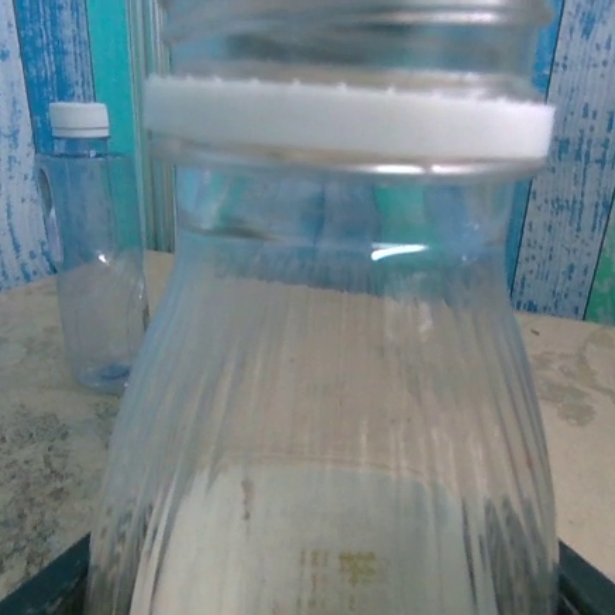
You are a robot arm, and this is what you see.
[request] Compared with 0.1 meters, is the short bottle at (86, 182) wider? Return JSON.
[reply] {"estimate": false}
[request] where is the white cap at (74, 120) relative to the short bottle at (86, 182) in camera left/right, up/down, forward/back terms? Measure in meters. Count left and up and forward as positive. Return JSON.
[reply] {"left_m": 0.004, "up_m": 0.033, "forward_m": -0.009}
